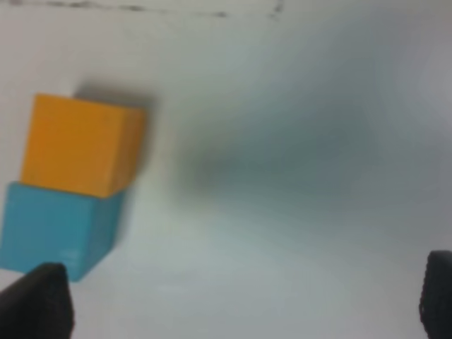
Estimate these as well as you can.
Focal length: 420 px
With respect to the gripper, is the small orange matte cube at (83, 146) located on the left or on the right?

My answer: left.

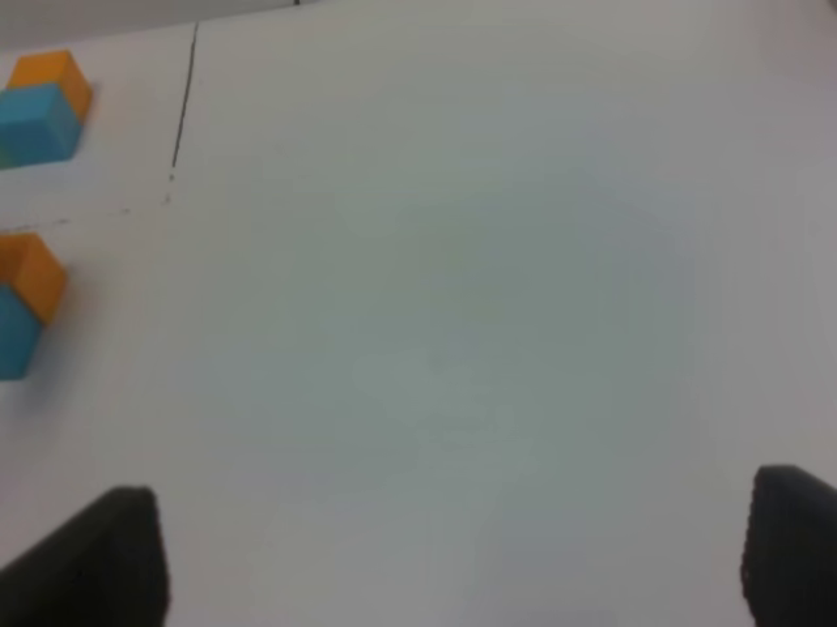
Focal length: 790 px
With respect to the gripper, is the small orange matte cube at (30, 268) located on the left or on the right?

My answer: left.

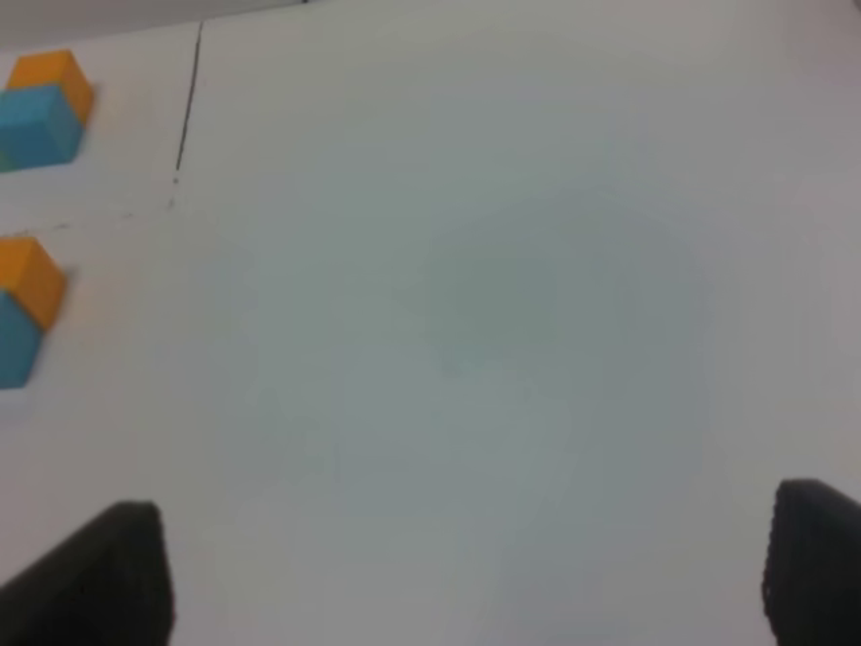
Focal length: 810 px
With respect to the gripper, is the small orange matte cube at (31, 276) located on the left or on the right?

My answer: left.

